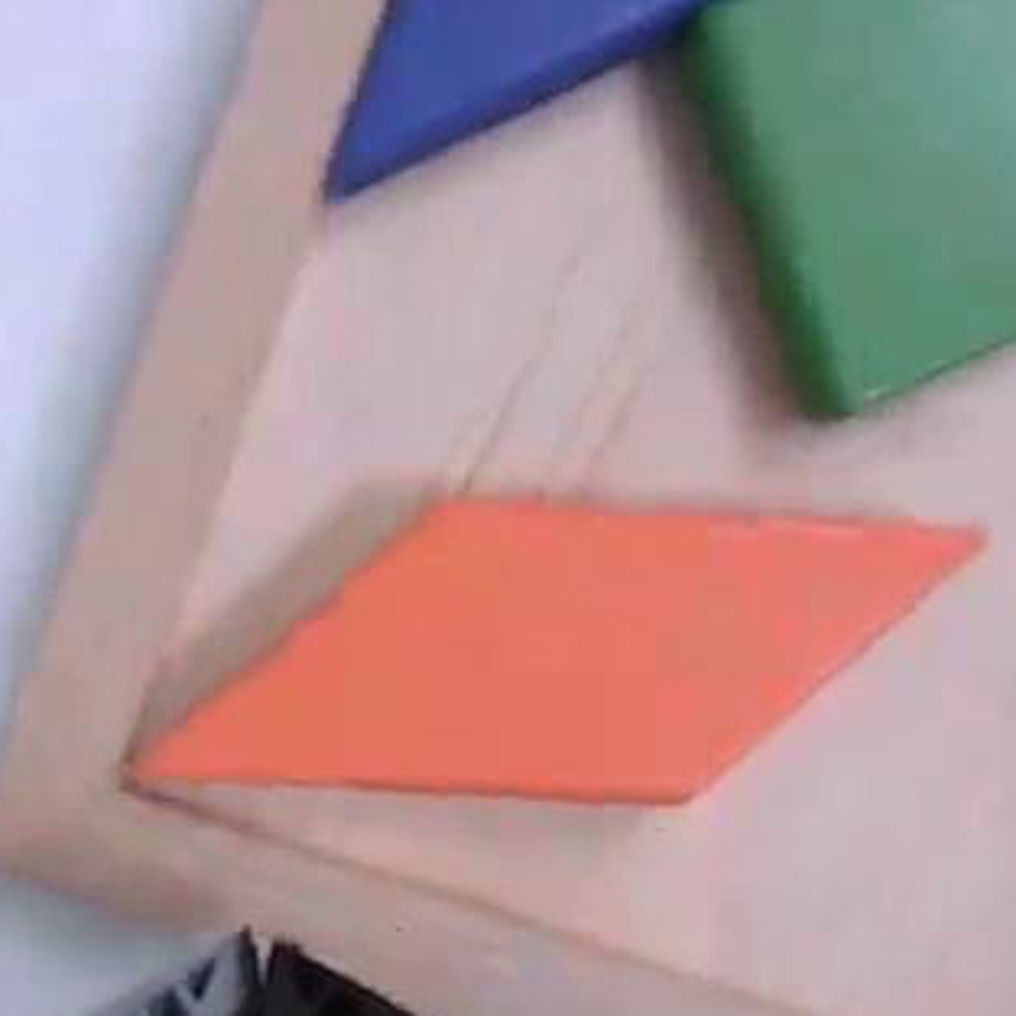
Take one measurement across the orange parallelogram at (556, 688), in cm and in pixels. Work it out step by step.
Actual size ≈ 2.7 cm
Endpoints: (551, 801), (565, 503)
Apparent size = √((565 − 551)² + (801 − 503)²) = 298 px
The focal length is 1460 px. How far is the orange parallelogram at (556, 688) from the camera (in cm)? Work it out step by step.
Depth = focal length × actual size ÷ apparent size = 1460 × 2.7 ÷ 298 = 13.2 cm
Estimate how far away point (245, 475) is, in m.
0.132
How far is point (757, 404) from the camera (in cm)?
13.3
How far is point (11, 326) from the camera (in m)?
0.131
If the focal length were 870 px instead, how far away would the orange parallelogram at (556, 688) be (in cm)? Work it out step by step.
Depth = focal length × actual size ÷ apparent size = 870 × 2.7 ÷ 298 = 7.9 cm
